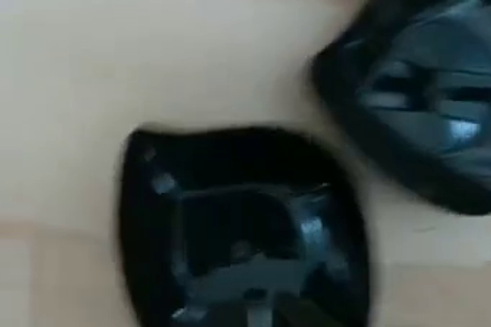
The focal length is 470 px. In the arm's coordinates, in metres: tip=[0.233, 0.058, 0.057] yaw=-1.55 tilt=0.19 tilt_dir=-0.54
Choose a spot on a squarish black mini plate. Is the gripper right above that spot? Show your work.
Squarish black mini plate: pixel (236, 222)
Going straight down, the gripper lands at: (226, 255)
Offset right in the image ≈ 0.003 m
Offset up in the image ≈ 0.012 m
Image right, in the arm's axes = (cos(yaw), sin(yaw)) = (cos(-1.55), sin(-1.55)) = (0.021, -1.000)
Image up, in the arm's axes = (-sin(yaw), cos(yaw)) = (1.000, 0.021)
Move = offset right · image right + offset up · image up = 0.003 · (0.021, -1.000) + 0.012 · (1.000, 0.021) = (0.012, -0.003) m
Target = tip + move = (0.233, 0.058) + (0.012, -0.003) = (0.245, 0.055) m
Distance to move = √(0.012² + (-0.003)²) = 0.012 m
Lined up (within 0.02 m)? 0.012 < 0.02, so yes
